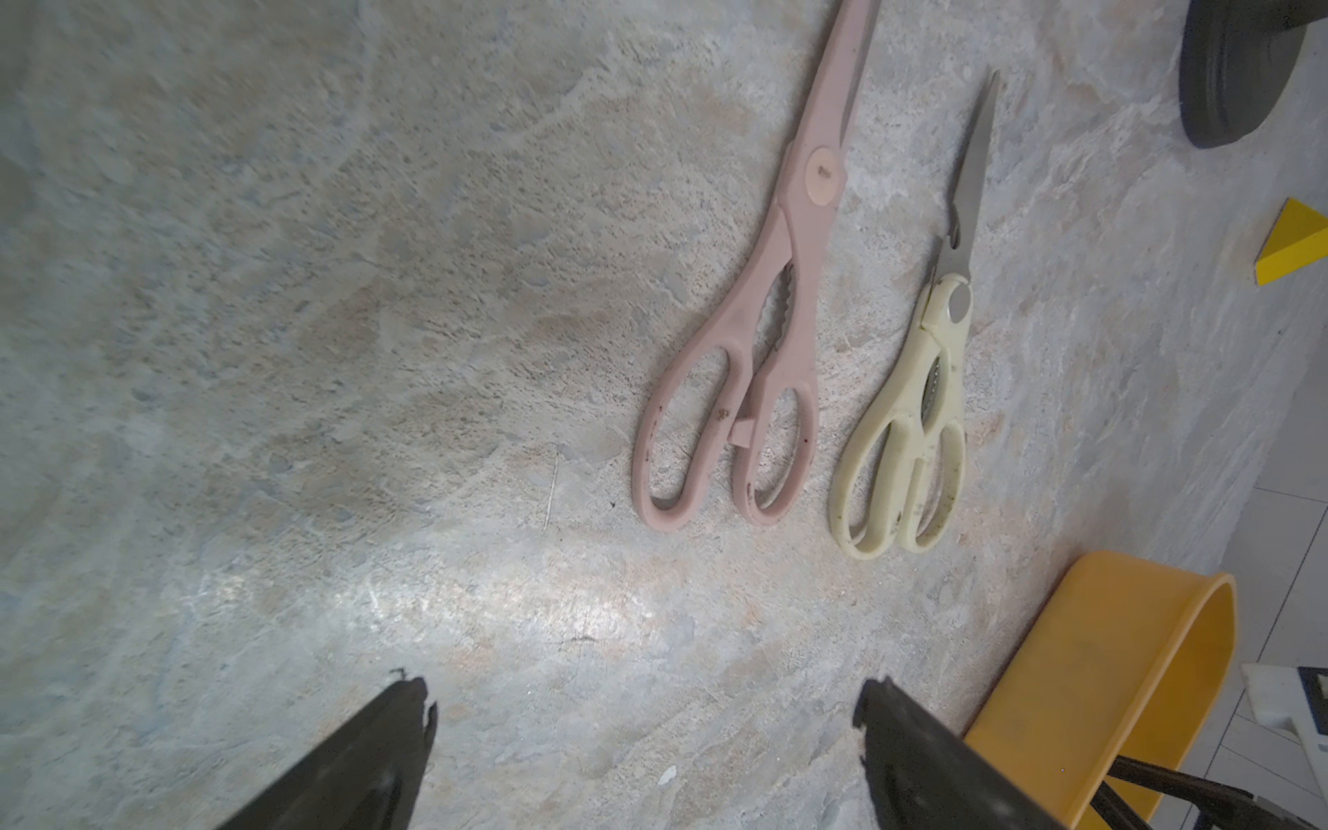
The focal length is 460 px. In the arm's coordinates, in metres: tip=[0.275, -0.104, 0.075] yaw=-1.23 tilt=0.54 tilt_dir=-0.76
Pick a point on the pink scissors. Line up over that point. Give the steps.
Pink scissors: pixel (809, 188)
Going straight down, the gripper lands at: (554, 558)
Offset right in the picture ≈ 0.088 m
Offset up in the picture ≈ 0.110 m
Picture right, in the arm's axes = (cos(yaw), sin(yaw)) = (cos(-1.23), sin(-1.23)) = (0.334, -0.942)
Picture up, in the arm's axes = (-sin(yaw), cos(yaw)) = (0.942, 0.334)
Move = offset right × picture right + offset up × picture up = 0.088 × (0.334, -0.942) + 0.110 × (0.942, 0.334) = (0.133, -0.046) m
New position = tip + move = (0.275, -0.104) + (0.133, -0.046) = (0.408, -0.150) m
Length of the move = √(0.133² + (-0.046)²) = 0.141 m
Lined up already (within 0.02 m)? 0.141 ≥ 0.02, so no
